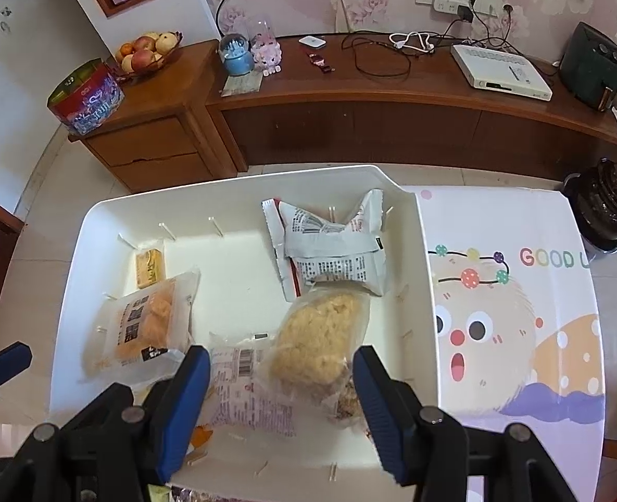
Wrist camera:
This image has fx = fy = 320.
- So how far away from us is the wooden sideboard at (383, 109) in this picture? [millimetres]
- Around 895 mm.
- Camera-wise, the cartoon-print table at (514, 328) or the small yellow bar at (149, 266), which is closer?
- Pretty sure it's the cartoon-print table.
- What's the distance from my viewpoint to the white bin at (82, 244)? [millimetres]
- Roughly 257 mm from the viewpoint.
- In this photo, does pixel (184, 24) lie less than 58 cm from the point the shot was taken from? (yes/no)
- no
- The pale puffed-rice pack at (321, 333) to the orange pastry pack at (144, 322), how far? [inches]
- Looks like 5.8 in.
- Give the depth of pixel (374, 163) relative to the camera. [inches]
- Estimated at 45.6 in.
